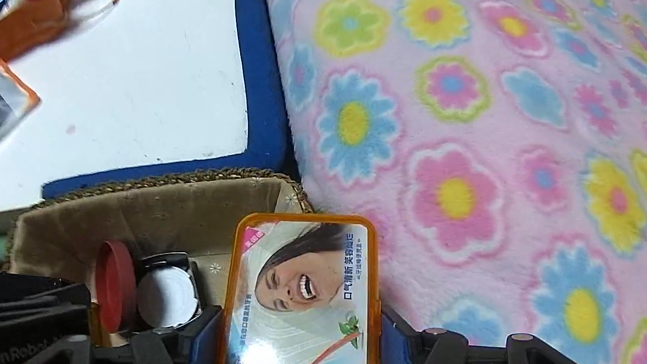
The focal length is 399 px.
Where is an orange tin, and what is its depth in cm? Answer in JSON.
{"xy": [297, 317], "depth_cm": 12.3}
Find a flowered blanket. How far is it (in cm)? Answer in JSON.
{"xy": [504, 105], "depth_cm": 21.9}
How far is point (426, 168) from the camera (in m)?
0.217
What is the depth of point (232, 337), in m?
0.122
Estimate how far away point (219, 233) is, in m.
0.308
